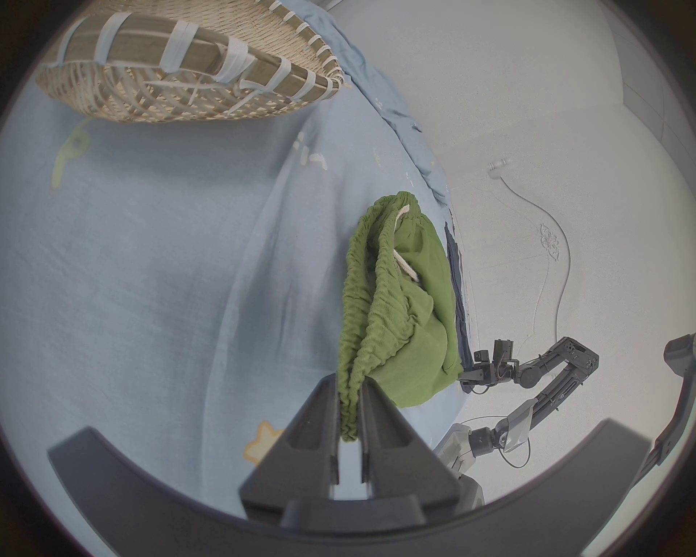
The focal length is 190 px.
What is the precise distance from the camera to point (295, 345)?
124 millimetres

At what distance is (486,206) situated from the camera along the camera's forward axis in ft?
3.33

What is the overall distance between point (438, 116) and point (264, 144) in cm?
183.9

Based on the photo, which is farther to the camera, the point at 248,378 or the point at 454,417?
the point at 454,417

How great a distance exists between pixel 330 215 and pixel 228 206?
0.10 meters

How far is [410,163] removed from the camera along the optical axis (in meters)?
0.59

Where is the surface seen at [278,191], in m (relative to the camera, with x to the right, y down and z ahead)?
(-0.054, -0.068, 0.134)

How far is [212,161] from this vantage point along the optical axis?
9.6 centimetres

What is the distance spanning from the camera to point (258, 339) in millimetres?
105

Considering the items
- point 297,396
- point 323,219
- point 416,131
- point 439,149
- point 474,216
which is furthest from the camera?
point 439,149

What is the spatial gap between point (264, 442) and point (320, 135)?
0.965 feet

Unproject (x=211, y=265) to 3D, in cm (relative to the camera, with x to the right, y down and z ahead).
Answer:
(-7.6, -0.7, 9.1)

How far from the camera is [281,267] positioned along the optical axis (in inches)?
5.04

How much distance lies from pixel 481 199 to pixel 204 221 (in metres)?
1.46

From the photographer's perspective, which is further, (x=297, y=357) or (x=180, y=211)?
(x=297, y=357)

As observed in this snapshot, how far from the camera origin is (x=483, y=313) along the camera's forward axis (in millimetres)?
874

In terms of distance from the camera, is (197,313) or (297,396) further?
(297,396)

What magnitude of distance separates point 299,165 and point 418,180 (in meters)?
0.62

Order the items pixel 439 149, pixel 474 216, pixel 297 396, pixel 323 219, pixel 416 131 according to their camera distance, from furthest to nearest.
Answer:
pixel 439 149, pixel 474 216, pixel 416 131, pixel 323 219, pixel 297 396

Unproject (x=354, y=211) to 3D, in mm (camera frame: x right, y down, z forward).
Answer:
(8, -80, 218)

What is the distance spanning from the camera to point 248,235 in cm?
11.1

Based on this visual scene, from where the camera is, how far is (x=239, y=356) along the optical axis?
0.305ft

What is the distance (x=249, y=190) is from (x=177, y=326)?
0.10 meters
